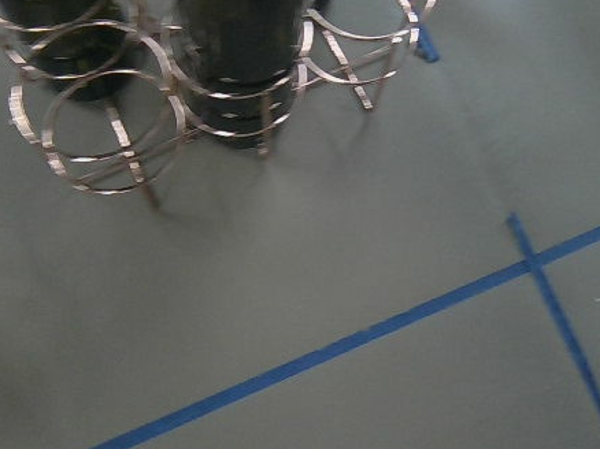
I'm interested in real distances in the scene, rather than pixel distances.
### Straight-line distance, the spot at pixel <333, 262> to the spot at pixel <102, 211>?
16.7 cm

### Give the depth of the spot at pixel <300, 371> relative to the camera.
43.6 cm

### How far does the spot at pixel <226, 85> lie from the point of view of this shot?
38.4 cm

### I want to know how far the spot at pixel <102, 211> is from the camera.
45.5 cm

### Give the depth of the spot at pixel <333, 262> relative to the camera.
45.6 cm

### Distance from the spot at pixel <300, 371> to the spot at pixel <226, 85>?
19.6 cm

### How far from the camera would you say the spot at pixel <297, 36> is?
36.1 cm

